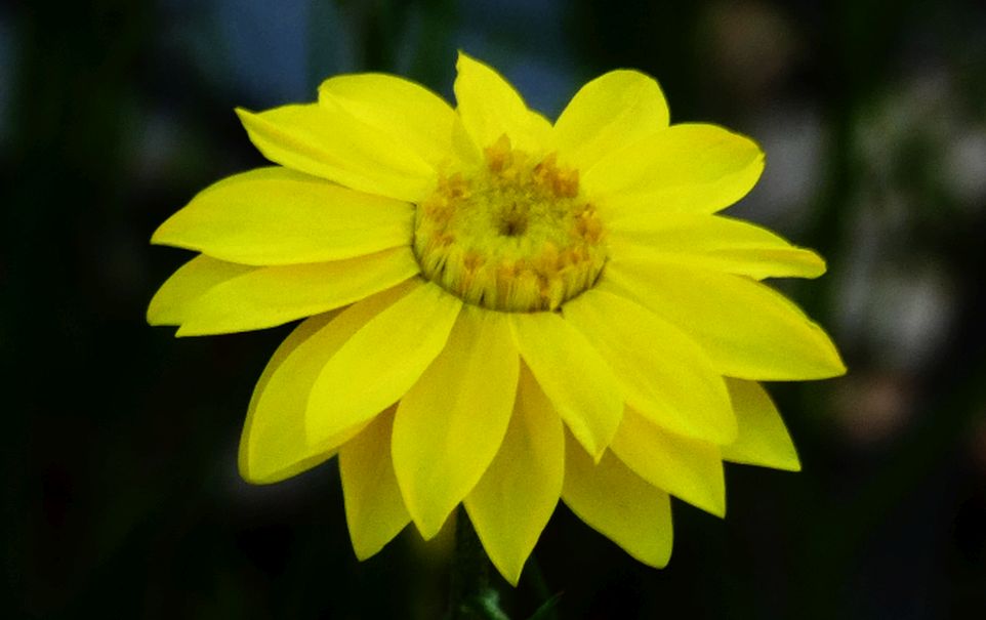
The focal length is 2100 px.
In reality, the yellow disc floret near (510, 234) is 0.5 inches wide.
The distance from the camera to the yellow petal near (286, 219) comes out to 5.6 inches.
